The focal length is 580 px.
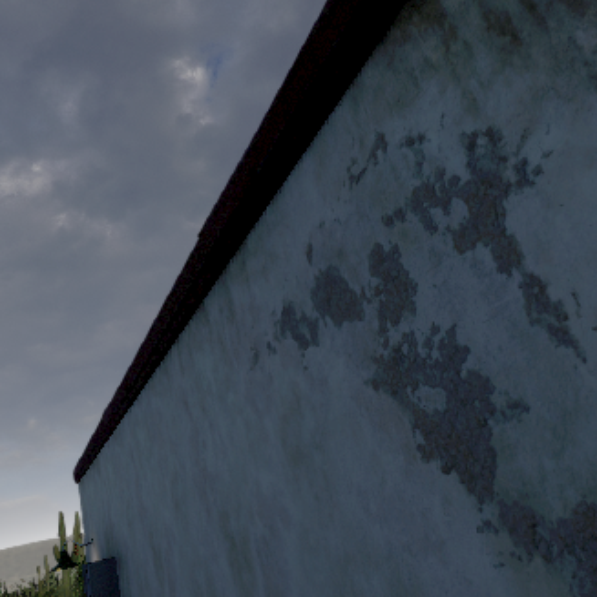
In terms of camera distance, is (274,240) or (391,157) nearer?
(391,157)

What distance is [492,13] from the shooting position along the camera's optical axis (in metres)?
1.55

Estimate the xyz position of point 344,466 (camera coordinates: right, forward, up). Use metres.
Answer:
(0.17, 2.46, -0.66)

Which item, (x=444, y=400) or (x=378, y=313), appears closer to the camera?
(x=444, y=400)

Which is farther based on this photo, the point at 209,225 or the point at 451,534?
the point at 209,225

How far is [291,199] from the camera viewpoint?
2.63 meters

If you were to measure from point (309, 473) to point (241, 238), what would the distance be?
4.00 feet

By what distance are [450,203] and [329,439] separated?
3.95 feet

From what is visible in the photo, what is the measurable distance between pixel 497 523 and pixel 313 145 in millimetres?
1492

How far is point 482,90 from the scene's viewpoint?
63.5 inches

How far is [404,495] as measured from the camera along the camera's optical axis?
83.8 inches

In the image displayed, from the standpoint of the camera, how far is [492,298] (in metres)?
1.68

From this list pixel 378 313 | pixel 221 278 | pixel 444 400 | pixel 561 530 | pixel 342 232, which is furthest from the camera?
pixel 221 278

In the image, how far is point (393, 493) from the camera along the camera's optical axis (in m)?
2.19

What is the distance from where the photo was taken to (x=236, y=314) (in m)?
3.34

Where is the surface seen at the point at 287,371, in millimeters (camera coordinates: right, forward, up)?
(-68, 2833, -335)

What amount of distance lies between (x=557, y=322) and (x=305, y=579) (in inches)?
76.8

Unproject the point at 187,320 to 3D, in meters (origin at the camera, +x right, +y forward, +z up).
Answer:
(-0.81, 4.13, -0.14)

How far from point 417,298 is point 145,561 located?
5557 millimetres

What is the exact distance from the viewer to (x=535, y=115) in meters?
1.48

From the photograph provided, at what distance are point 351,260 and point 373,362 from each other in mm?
386

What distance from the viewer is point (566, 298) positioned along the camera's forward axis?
1.48 metres

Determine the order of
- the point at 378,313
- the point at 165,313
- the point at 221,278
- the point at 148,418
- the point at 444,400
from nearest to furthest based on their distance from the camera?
the point at 444,400 → the point at 378,313 → the point at 221,278 → the point at 165,313 → the point at 148,418
